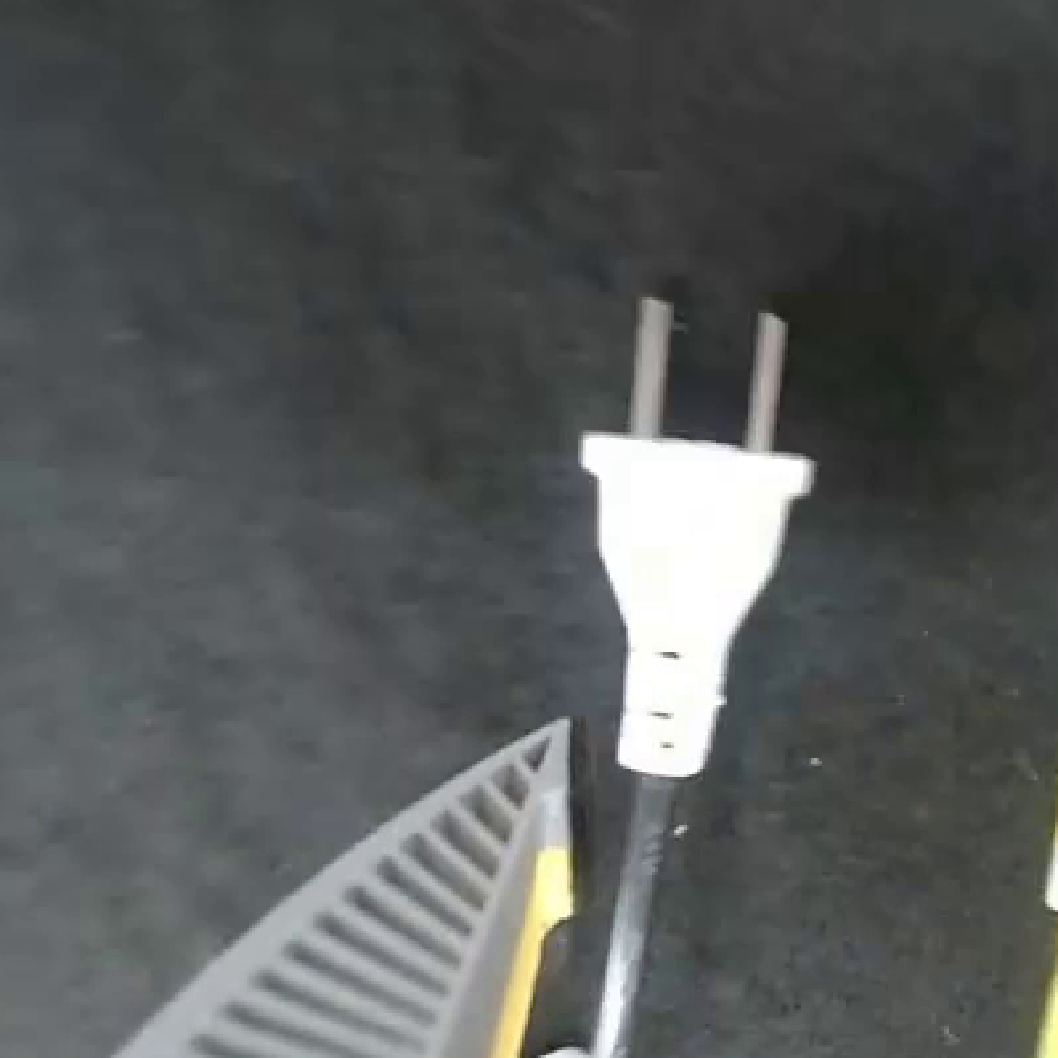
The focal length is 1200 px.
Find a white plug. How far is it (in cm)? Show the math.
Position in the image: (688, 510)
Endpoints: (599, 503), (773, 569)
Size in the image = √((773 - 599)² + (569 - 503)²) = 186 px
Actual size ≈ 2.0 cm
Distance = focal length · actual size / size in the image = 1200 · 2.0 / 186 = 12.9 cm
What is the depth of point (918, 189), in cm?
13.1
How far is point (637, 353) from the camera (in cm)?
14.1
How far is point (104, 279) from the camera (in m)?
0.141
